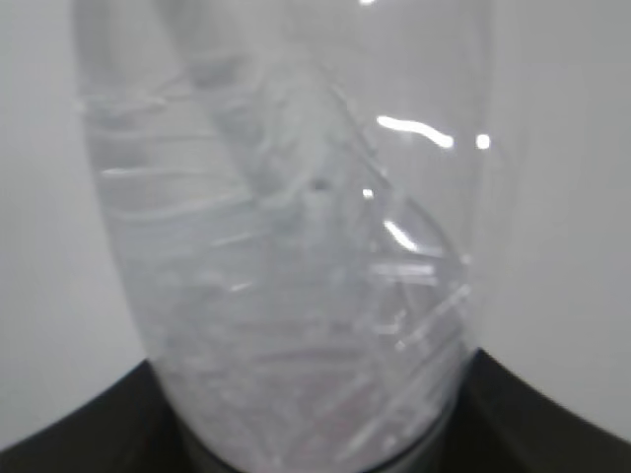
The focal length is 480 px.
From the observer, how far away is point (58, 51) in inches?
13.24

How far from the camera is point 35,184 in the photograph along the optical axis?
278 millimetres

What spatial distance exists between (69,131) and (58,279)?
0.104 metres

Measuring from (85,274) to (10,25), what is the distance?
16.3 centimetres

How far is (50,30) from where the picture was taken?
337 mm

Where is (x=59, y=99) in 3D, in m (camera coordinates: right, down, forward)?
(-0.170, -0.079, 0.321)

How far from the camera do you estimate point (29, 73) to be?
30.4 cm

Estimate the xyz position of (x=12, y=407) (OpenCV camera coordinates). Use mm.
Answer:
(-136, 84, 217)

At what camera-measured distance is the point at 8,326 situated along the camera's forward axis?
0.230 metres

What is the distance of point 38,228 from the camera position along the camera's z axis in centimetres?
26.9

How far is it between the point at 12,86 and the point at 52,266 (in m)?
0.112

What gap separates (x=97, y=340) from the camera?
0.279 metres

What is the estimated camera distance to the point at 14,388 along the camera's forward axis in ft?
0.726

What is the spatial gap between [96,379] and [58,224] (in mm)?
91

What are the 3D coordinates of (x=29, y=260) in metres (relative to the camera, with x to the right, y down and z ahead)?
(-0.151, 0.022, 0.255)

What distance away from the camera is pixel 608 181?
0.332m

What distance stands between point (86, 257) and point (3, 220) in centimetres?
5.4

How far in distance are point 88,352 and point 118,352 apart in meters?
0.024
